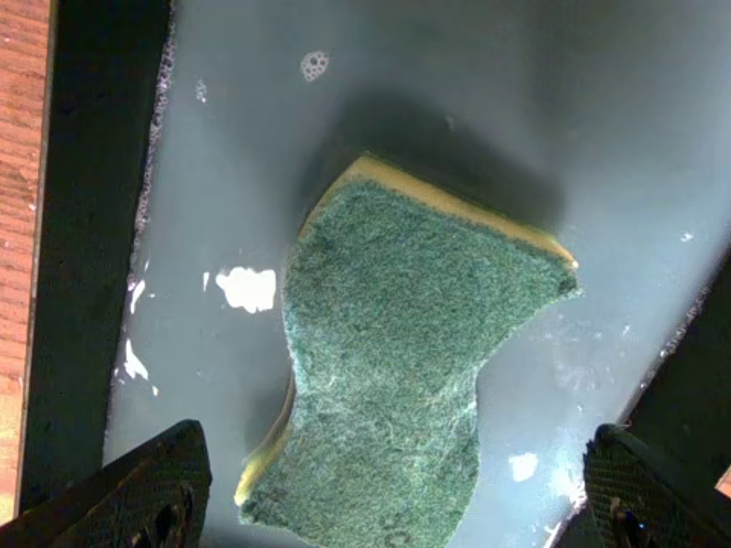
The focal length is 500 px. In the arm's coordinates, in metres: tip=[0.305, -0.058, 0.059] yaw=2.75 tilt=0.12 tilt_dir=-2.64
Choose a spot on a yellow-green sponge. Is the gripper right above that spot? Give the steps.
Yellow-green sponge: pixel (419, 274)
Spot straight below the gripper: (386, 367)
Gap right in the image ≈ 0.008 m
Gap up in the image ≈ 0.024 m
Image right, in the arm's axes = (cos(yaw), sin(yaw)) = (cos(2.75), sin(2.75)) = (-0.924, 0.382)
Image up, in the arm's axes = (-sin(yaw), cos(yaw)) = (-0.382, -0.924)
Move = gap right * image right + gap up * image up = 0.008 * (-0.924, 0.382) + 0.024 * (-0.382, -0.924) = (-0.017, -0.019) m
Goal = tip + move = (0.305, -0.058) + (-0.017, -0.019) = (0.288, -0.077) m
Distance to move = sqrt((-0.017)^2 + (-0.019)^2) = 0.025 m
Lined up (within 0.02 m)? 0.025 >= 0.02, so no
